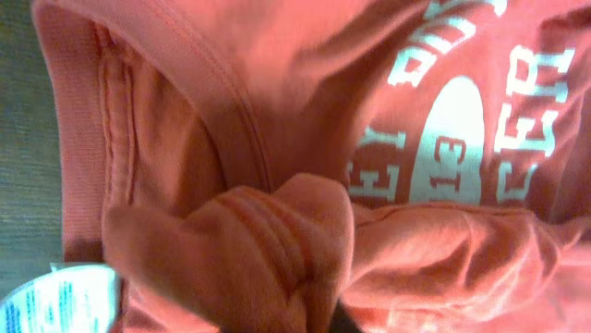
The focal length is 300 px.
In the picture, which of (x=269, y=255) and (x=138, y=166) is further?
(x=138, y=166)

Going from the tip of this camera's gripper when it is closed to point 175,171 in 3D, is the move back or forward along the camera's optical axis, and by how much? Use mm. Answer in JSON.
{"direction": "forward", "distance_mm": 28}

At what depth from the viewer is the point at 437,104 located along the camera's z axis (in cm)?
18.2

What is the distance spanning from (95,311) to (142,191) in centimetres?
4.9

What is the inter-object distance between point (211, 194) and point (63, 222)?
0.058 metres

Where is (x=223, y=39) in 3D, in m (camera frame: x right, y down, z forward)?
(-0.031, -0.053, 0.125)

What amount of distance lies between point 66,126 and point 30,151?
0.68 inches

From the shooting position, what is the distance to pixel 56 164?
0.385ft

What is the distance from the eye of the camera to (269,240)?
85 mm

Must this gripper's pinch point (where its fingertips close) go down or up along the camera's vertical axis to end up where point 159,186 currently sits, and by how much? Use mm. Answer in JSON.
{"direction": "up", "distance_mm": 26}

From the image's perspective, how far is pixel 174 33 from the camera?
0.378 ft

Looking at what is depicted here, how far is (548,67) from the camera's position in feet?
0.680

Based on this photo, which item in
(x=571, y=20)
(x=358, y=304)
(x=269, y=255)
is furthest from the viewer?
(x=571, y=20)

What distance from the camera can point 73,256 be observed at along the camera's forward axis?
11.9 centimetres

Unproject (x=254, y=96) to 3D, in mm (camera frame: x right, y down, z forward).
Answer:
(-19, -32, 135)

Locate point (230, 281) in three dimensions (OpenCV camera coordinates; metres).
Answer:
(-0.018, 0.031, 0.082)

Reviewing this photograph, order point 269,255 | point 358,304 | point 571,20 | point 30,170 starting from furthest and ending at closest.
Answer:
point 571,20, point 358,304, point 30,170, point 269,255

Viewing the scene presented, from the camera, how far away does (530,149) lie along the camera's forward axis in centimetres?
21.6

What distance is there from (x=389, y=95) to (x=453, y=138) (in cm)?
6.0

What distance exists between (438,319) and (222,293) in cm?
15.8

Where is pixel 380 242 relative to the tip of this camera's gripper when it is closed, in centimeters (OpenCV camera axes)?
(3.9, 0.0, 3.9)

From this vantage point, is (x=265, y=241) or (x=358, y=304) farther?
(x=358, y=304)

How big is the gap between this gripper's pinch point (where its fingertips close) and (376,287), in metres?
0.067

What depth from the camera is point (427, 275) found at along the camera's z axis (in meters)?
0.155

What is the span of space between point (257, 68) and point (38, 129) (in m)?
0.089

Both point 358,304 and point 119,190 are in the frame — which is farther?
point 358,304

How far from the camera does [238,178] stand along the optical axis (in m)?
0.133
